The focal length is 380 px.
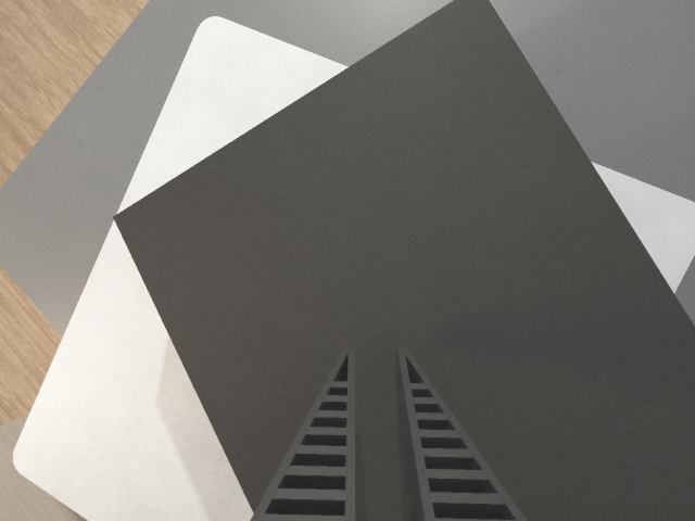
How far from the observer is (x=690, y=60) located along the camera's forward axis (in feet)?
0.624

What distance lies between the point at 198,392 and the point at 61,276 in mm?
157

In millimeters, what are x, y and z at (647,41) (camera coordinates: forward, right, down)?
(194, 155, -113)

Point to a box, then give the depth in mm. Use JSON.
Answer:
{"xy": [439, 265], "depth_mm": 149}

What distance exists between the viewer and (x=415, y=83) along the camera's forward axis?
0.152 metres

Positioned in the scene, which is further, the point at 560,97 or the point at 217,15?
the point at 217,15

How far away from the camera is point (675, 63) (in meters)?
0.191

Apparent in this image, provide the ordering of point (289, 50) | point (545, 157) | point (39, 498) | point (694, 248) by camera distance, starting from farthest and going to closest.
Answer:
point (39, 498) → point (289, 50) → point (694, 248) → point (545, 157)

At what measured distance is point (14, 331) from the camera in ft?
3.403

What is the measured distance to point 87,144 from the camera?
0.811 feet

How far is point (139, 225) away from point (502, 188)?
0.157 m

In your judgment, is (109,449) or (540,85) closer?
(540,85)

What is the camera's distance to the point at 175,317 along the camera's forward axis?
16.7cm

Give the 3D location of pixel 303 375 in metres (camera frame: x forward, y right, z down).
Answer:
(0.157, -0.018, 0.048)

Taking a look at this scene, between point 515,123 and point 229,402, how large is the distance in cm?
16.3

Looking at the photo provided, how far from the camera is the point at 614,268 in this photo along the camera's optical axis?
13.8cm

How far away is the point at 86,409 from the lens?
0.242 metres

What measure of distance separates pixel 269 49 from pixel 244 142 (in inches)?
3.93
